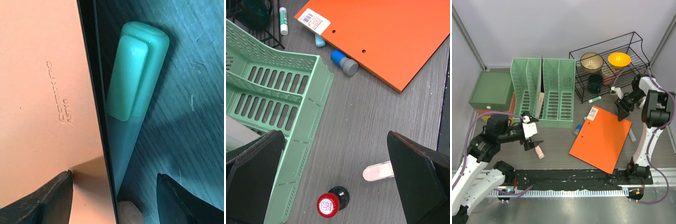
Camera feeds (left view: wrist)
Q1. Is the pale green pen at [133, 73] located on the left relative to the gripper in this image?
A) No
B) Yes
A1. A) No

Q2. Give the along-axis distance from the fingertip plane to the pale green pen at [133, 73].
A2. 2.3 cm

